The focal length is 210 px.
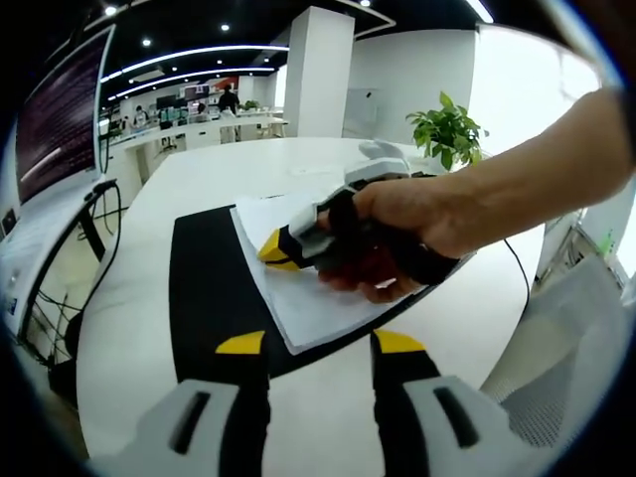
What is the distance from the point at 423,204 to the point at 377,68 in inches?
148.44

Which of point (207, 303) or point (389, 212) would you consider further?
point (207, 303)

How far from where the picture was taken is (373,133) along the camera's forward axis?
3003 mm

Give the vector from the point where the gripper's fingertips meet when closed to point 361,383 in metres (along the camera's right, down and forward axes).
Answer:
(0.032, 0.068, 0.034)

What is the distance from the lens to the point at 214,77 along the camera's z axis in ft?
13.92

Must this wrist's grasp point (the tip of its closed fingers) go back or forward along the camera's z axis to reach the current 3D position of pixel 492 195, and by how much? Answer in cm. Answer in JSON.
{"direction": "back", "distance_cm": 1.8}

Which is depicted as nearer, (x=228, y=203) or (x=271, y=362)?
(x=271, y=362)

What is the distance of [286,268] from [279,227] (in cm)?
10.1

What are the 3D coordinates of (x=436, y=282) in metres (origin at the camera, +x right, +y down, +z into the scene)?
(0.094, 0.036, 0.148)

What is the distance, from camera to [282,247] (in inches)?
8.45

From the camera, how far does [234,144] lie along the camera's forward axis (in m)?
0.87

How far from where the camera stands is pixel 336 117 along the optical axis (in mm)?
2758

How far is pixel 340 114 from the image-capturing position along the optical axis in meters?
2.76

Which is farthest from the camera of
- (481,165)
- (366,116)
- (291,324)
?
(366,116)

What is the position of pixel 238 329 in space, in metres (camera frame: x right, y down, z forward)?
(-0.080, 0.090, 0.182)

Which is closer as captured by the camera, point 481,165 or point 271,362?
point 481,165

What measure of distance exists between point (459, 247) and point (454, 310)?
144 millimetres

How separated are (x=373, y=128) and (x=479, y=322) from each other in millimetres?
3403

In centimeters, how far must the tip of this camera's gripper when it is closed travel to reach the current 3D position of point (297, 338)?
7.8

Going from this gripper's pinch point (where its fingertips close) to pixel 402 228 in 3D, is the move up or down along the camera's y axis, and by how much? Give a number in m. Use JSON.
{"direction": "up", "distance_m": 0.067}

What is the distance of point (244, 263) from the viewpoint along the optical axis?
25.7cm

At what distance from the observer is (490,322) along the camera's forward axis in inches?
7.68

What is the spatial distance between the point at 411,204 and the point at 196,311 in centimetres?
23.1

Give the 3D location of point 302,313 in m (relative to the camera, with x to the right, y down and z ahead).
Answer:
(-0.018, 0.076, 0.204)

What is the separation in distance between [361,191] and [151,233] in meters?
0.36

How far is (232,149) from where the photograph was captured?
78.2 centimetres

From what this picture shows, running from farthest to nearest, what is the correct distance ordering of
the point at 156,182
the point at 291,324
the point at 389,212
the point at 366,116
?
the point at 366,116 → the point at 156,182 → the point at 291,324 → the point at 389,212
